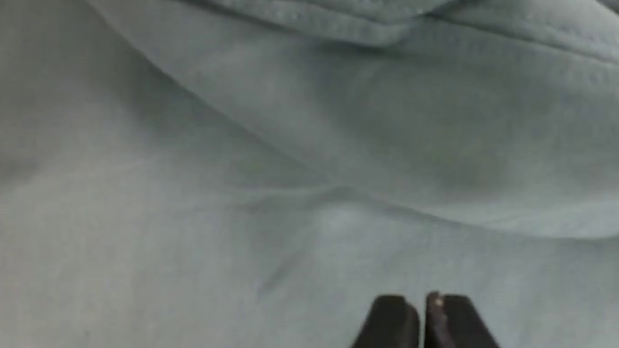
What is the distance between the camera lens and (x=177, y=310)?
0.193m

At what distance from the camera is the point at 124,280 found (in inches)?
7.51

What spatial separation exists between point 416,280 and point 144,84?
0.081 m

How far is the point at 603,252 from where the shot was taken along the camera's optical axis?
21.1cm

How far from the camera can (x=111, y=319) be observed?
0.630 feet

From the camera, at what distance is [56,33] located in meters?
0.185

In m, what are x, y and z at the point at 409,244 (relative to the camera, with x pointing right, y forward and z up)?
(0.025, 0.202, -0.018)

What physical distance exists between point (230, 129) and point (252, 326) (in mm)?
47

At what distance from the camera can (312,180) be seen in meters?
0.197

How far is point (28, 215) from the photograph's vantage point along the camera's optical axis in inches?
7.37

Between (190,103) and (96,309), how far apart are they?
0.051 meters

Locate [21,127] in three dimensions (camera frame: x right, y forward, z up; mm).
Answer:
(-62, 184, 10)

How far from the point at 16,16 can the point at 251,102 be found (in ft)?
0.173

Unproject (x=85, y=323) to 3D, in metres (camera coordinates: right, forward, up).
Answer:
(-0.050, 0.192, -0.034)

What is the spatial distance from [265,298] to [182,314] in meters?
0.019

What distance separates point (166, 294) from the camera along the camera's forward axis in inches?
7.57

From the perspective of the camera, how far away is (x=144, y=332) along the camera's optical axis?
0.193 m

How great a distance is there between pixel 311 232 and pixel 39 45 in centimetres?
7.4
